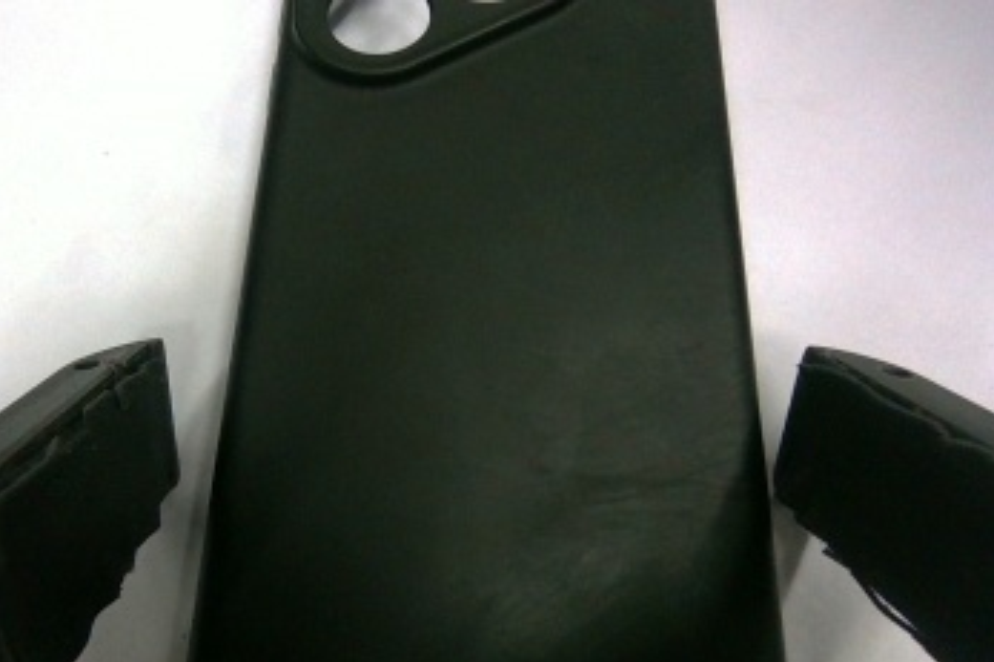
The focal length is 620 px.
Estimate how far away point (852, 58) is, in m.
0.119
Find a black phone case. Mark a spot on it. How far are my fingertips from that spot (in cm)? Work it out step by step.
Where the fingertips would meet: at (471, 385), depth: about 11.4 cm
Black phone case: at (488, 525), depth: about 8.6 cm
Ahead = object depth - fingertip depth = 8.6 - 11.4 = -2.8 cm
Right of the fingertips: about 0.0 cm
Down from the fingertips: about 1.8 cm
Straight-line distance = sqrt(ahead^2 + right^2 + down^2) = sqrt((-2.8)^2 + 0.0^2 + 1.8^2) = 3.3 cm
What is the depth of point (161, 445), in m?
0.082
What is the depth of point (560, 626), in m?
0.083
